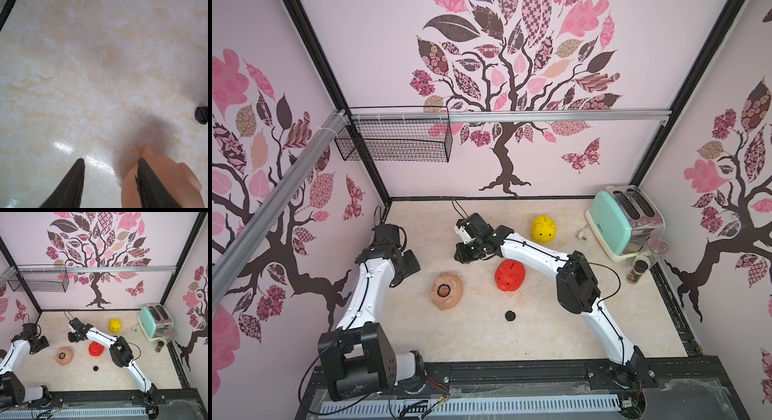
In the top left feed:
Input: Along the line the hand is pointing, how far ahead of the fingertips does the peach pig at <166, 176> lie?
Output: 0.032 metres
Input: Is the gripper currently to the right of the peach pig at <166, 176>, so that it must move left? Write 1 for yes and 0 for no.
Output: 0
